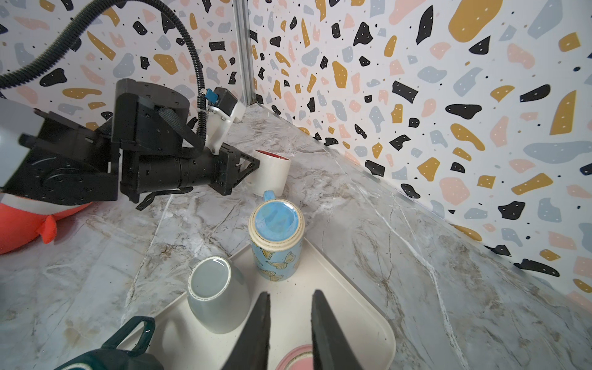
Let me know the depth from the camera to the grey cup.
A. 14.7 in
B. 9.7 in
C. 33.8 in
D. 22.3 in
B

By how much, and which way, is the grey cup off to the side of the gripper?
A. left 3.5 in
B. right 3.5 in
A

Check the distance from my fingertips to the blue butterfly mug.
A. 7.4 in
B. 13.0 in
A

